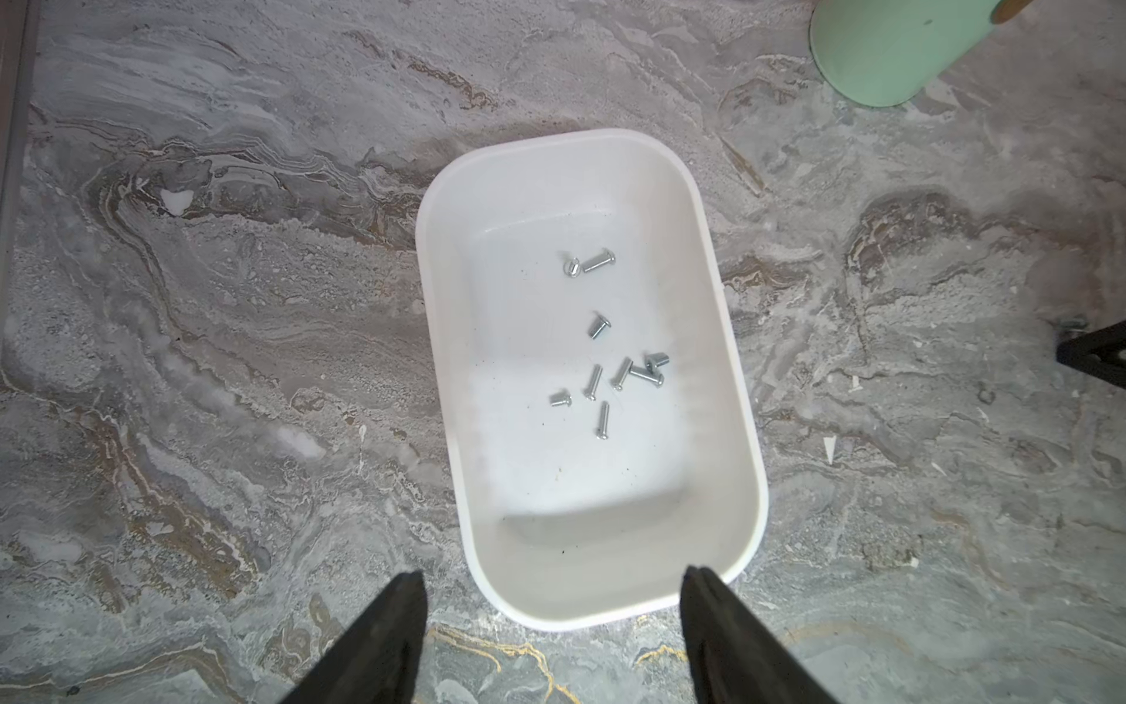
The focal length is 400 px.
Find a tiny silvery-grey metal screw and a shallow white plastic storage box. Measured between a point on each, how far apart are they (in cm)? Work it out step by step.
Tiny silvery-grey metal screw: pixel (596, 262), depth: about 27.8 cm
Shallow white plastic storage box: pixel (588, 517), depth: about 25.9 cm
Gap across the image: about 16.1 cm
Depth gap = 27.8 - 25.9 = 1.9 cm
Straight-line distance = sqrt(gap across the image^2 + depth gap^2) = sqrt(16.1^2 + 1.9^2) = 16.2 cm
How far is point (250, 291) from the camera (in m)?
0.264
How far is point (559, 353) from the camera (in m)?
0.270
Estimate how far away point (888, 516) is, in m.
0.276
